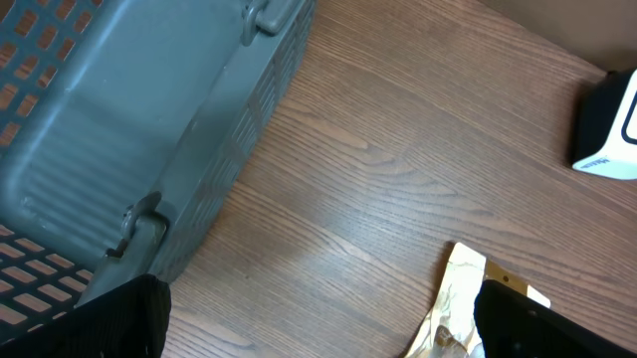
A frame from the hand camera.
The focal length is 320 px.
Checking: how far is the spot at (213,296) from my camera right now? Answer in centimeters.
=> Roughly 39 centimeters from the viewpoint.
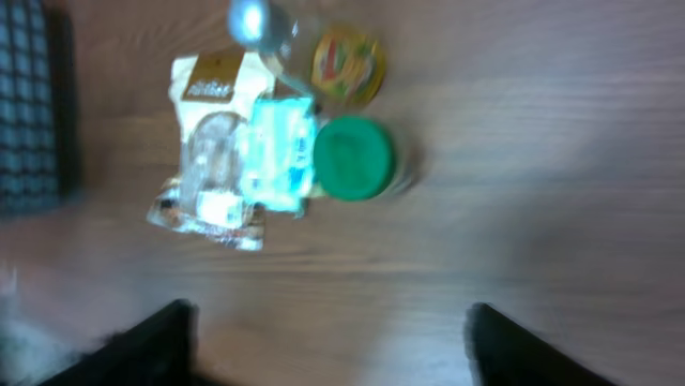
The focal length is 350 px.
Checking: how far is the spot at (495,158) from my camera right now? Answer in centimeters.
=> Roughly 29 centimeters from the viewpoint.
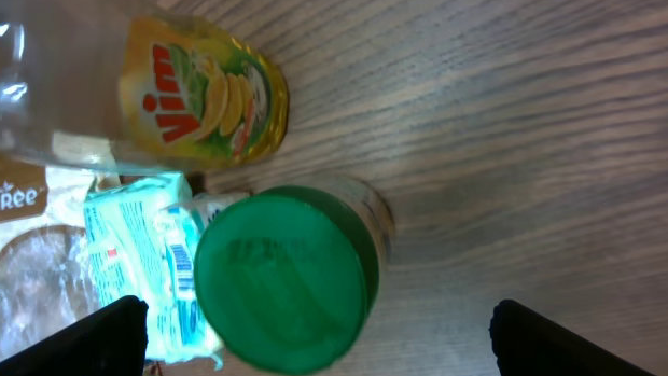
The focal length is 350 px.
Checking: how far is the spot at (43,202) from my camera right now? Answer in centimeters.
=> Roughly 22 centimeters from the viewpoint.
